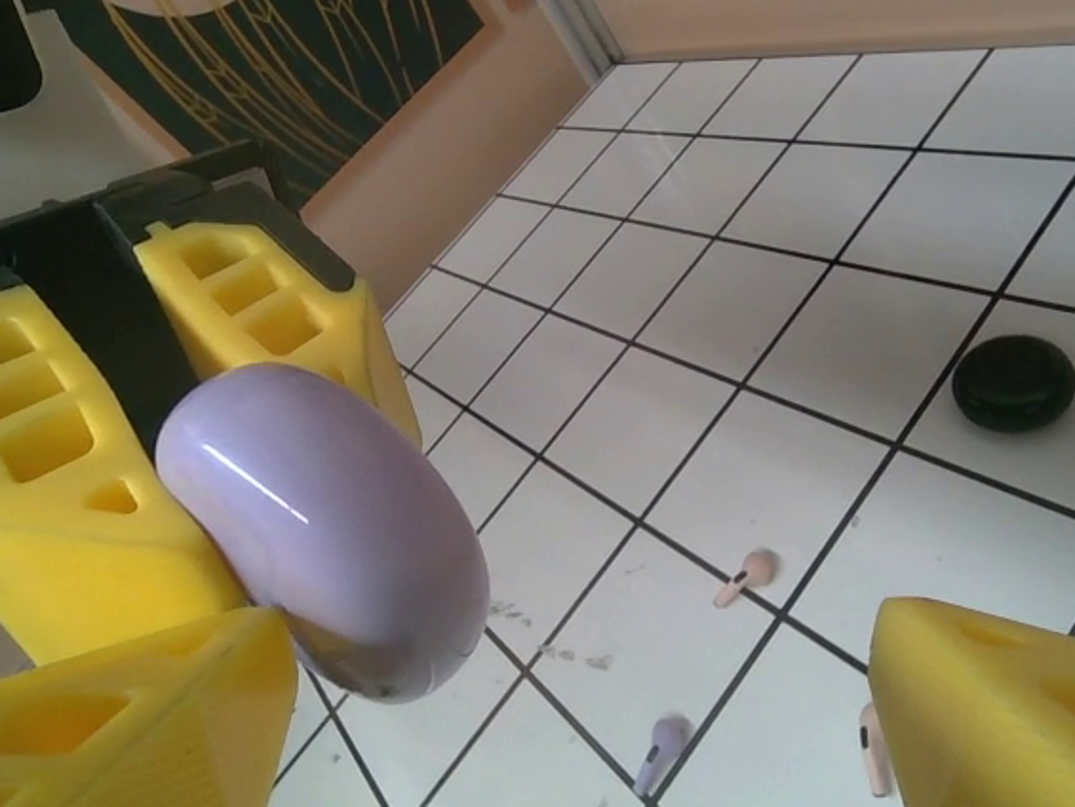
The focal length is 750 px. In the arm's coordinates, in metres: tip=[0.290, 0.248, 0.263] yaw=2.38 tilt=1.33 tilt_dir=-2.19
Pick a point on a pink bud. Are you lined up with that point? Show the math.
Pink bud: at (742, 575)
Where the gripper would land if lowered vertically: below the image
Gap right in the image ≈ -0.046 m
Gap up in the image ≈ 0.151 m
Image right, in the arm's axes = (cos(yaw), sin(yaw)) = (cos(2.38), sin(2.38)) = (-0.724, 0.690)
Image up, in the arm's axes = (-sin(yaw), cos(yaw)) = (-0.690, -0.724)
Move = gap right × image right + gap up × image up = -0.046 × (-0.724, 0.690) + 0.151 × (-0.690, -0.724) = (-0.071, -0.141) m
Target = tip + move = (0.290, 0.248) + (-0.071, -0.141) = (0.219, 0.107) m
Length of the move = √((-0.071)² + (-0.141)²) = 0.158 m
Lined up (within 0.02 m)? 0.158 ≥ 0.02, so no
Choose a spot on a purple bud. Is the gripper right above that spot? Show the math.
Purple bud: at (663, 750)
Where the gripper would land if lowered vertically: below the image
Gap right in the image ≈ -0.099 m
Gap up in the image ≈ 0.084 m
Image right, in the arm's axes = (cos(yaw), sin(yaw)) = (cos(2.38), sin(2.38)) = (-0.724, 0.690)
Image up, in the arm's axes = (-sin(yaw), cos(yaw)) = (-0.690, -0.724)
Move = gap right × image right + gap up × image up = -0.099 × (-0.724, 0.690) + 0.084 × (-0.690, -0.724) = (0.014, -0.129) m
Target = tip + move = (0.290, 0.248) + (0.014, -0.129) = (0.304, 0.119) m
Length of the move = √(0.014² + (-0.129)²) = 0.130 m
Lined up (within 0.02 m)? 0.130 ≥ 0.02, so no
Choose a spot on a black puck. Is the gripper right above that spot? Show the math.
Black puck: at (1015, 383)
Where the gripper would land if lowered vertically: below the image
Gap right in the image ≈ 0.097 m
Gap up in the image ≈ 0.195 m
Image right, in the arm's axes = (cos(yaw), sin(yaw)) = (cos(2.38), sin(2.38)) = (-0.724, 0.690)
Image up, in the arm's axes = (-sin(yaw), cos(yaw)) = (-0.690, -0.724)
Move = gap right × image right + gap up × image up = 0.097 × (-0.724, 0.690) + 0.195 × (-0.690, -0.724) = (-0.205, -0.074) m
Target = tip + move = (0.290, 0.248) + (-0.205, -0.074) = (0.085, 0.174) m
Length of the move = √((-0.205)² + (-0.074)²) = 0.218 m
Lined up (within 0.02 m)? 0.218 ≥ 0.02, so no
